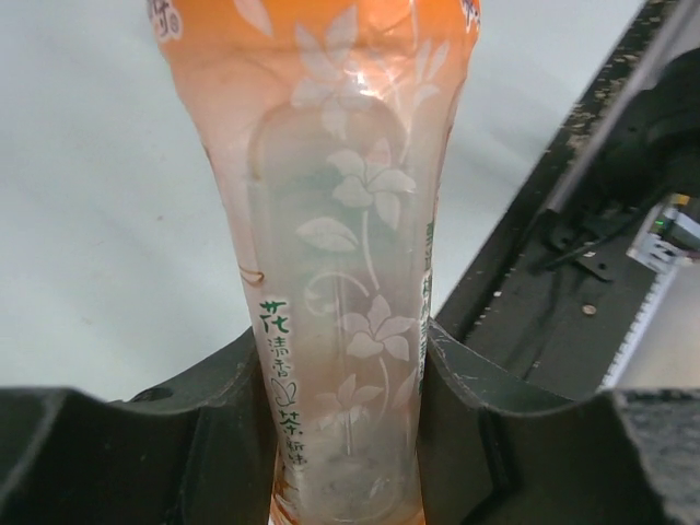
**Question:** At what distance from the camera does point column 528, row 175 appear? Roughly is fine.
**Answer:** 0.41 m.

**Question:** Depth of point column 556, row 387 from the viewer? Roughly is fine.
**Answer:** 0.36 m.

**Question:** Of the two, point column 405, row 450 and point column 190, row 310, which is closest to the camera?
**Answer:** Point column 405, row 450.

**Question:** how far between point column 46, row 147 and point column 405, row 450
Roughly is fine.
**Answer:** 0.44 m.

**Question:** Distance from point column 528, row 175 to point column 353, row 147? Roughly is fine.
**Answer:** 0.39 m.

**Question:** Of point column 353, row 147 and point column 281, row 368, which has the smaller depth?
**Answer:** Point column 353, row 147.

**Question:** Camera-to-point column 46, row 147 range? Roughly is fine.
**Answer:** 0.39 m.

